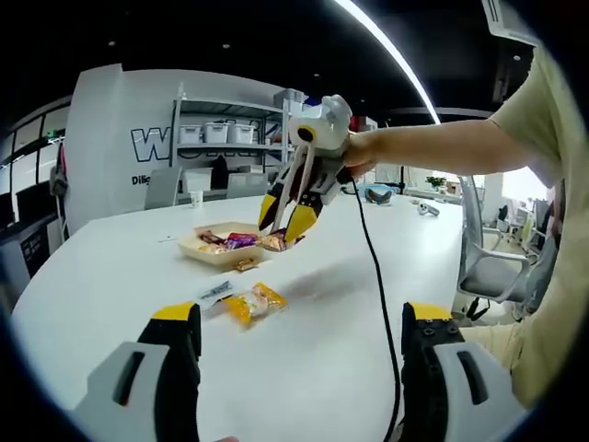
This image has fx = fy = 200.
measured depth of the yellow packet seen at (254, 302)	21.7 cm
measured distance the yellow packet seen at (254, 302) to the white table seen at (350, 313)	12.1 cm
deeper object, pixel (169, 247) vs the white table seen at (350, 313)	Pixel (169, 247)
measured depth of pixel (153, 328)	6.5 cm
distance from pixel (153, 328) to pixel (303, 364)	14.1 cm
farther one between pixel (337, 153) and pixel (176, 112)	Pixel (176, 112)
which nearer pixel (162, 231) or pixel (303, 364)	Pixel (303, 364)
